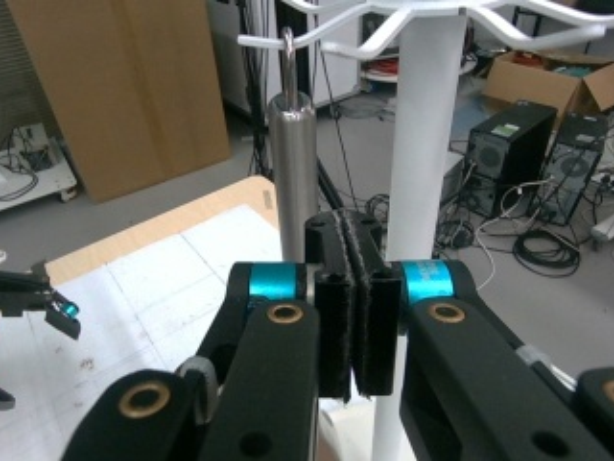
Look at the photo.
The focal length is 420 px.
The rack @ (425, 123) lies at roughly one hundred forty-three millimetres from the camera.
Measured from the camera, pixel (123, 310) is five hundred eighty-six millimetres away.
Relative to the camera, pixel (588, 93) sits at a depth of two thousand two hundred thirty-three millimetres.
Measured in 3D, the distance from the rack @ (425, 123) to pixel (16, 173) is two thousand four hundred thirty millimetres.
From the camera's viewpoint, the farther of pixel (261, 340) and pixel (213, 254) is pixel (213, 254).
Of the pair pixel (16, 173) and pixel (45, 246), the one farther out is pixel (16, 173).
